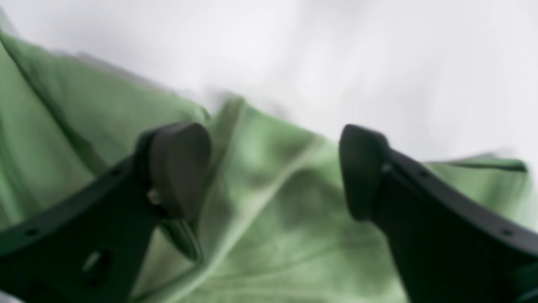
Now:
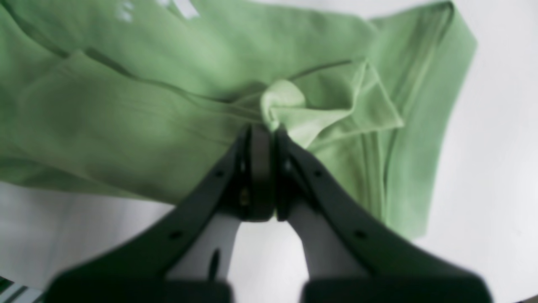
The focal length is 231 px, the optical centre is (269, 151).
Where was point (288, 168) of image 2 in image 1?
on the gripper
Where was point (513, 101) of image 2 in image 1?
out of view
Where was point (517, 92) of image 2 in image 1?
out of view
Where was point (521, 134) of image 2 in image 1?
out of view
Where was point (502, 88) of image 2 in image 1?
out of view
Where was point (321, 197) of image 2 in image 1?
on the gripper
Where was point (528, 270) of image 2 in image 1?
out of view
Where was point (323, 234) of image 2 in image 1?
on the gripper
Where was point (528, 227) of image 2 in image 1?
out of view
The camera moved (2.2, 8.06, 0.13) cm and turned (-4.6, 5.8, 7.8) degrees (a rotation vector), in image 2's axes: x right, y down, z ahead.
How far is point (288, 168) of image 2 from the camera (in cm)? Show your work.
Match in image 1: it moves with the camera, so can't triangulate
Estimated depth ≈ 9.1 cm
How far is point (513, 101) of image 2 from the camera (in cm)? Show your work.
Match in image 1: out of view, so can't triangulate
Estimated depth ≈ 17.9 cm
